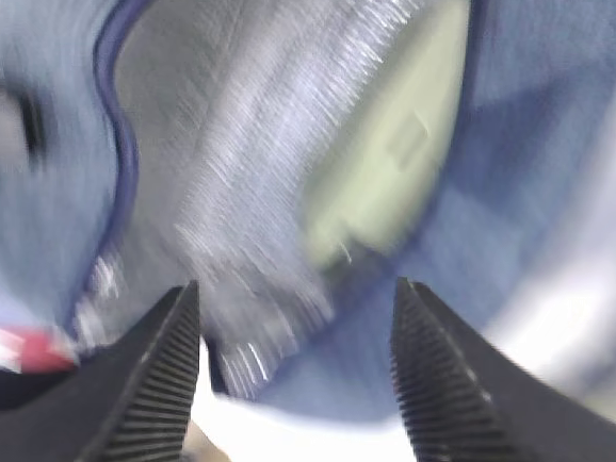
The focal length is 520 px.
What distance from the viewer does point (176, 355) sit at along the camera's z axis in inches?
3.92

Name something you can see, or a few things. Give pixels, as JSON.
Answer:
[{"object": "lunch box", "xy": [386, 171]}]

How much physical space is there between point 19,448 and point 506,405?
61 mm

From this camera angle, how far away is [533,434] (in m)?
0.065

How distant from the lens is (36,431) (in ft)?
0.214

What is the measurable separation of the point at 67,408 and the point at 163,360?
0.022 meters

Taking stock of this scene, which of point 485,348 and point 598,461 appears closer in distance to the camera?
point 598,461

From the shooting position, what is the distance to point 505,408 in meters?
0.072

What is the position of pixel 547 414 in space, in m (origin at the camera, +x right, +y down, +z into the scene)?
(0.031, 0.024, 0.070)

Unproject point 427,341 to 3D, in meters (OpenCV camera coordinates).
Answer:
(0.021, 0.019, 0.094)

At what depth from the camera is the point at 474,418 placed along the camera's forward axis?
74mm

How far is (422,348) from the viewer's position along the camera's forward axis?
9.8 centimetres

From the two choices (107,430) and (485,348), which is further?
(485,348)

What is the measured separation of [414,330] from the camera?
102 millimetres

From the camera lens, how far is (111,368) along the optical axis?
0.269ft
